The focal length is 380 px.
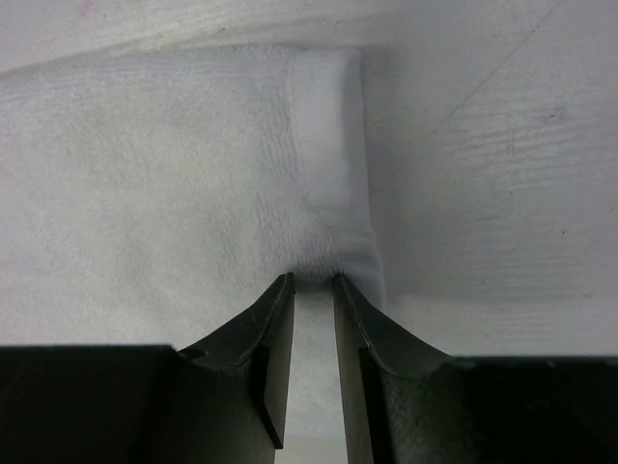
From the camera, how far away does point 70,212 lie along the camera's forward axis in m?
0.16

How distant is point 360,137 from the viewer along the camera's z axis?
0.12 meters

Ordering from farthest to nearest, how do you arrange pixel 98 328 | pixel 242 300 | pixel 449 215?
1. pixel 98 328
2. pixel 242 300
3. pixel 449 215

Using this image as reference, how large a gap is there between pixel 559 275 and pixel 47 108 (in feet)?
0.63

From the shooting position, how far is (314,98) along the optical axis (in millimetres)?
116

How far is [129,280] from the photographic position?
0.18 meters

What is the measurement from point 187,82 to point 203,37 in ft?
0.05

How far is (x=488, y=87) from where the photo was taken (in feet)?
0.35

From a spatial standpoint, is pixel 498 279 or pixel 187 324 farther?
pixel 187 324

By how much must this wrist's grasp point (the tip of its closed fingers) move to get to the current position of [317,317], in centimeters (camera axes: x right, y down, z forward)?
(0.2, 1.6, 1.3)

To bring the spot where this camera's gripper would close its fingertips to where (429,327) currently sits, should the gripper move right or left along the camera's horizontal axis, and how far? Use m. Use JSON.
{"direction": "right", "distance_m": 0.047}

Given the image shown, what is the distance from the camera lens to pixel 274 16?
0.361 ft

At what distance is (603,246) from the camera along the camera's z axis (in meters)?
0.12

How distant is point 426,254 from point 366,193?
32 mm

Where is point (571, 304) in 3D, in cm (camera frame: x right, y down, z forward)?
(9.1, 2.4, 13.4)

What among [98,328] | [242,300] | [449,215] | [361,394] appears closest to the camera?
[361,394]

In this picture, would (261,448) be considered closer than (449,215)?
Yes

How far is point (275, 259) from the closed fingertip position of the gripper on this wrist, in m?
0.02

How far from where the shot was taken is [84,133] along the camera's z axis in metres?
0.14

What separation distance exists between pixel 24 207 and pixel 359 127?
152mm

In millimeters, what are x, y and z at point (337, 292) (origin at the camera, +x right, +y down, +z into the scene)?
(7, 20, 137)

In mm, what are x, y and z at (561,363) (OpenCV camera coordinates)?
(22, 11, 33)

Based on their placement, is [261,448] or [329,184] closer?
[261,448]

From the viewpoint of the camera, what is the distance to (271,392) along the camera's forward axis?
0.308ft

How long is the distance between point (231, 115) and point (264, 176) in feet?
0.07

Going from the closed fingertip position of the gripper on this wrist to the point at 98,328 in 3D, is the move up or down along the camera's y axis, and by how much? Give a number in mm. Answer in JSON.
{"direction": "down", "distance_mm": 30}

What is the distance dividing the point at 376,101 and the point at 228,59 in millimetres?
47
